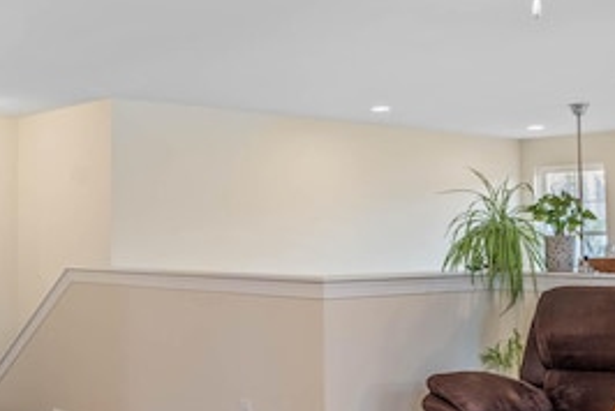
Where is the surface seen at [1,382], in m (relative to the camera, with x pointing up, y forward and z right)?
(-1.27, 6.29, -2.22)

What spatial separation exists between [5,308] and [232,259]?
1.96 m

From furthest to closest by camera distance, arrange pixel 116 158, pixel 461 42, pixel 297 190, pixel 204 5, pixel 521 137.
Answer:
pixel 521 137, pixel 297 190, pixel 116 158, pixel 461 42, pixel 204 5

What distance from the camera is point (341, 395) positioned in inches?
163

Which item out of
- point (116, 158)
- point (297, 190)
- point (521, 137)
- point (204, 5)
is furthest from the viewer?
point (521, 137)

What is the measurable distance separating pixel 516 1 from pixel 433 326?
1.57 metres

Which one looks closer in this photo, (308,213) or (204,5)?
(204,5)

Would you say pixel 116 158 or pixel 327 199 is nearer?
pixel 116 158

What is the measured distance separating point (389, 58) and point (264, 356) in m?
2.07

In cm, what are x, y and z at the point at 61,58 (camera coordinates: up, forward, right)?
(83, 514, -140)

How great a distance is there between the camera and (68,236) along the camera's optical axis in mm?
6772

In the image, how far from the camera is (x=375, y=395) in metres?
4.30

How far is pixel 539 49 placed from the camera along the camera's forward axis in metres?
5.46

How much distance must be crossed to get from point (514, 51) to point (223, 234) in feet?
8.61

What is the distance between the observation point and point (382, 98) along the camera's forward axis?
6.96 meters

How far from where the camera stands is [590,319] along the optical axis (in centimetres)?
414

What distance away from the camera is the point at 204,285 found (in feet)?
15.8

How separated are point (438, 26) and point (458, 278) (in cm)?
127

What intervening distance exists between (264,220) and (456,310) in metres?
2.89

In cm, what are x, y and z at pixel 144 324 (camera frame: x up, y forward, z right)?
(-70, 520, -96)

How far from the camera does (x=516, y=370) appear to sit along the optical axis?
498 centimetres

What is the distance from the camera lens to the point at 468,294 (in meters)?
4.81

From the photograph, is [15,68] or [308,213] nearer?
[15,68]
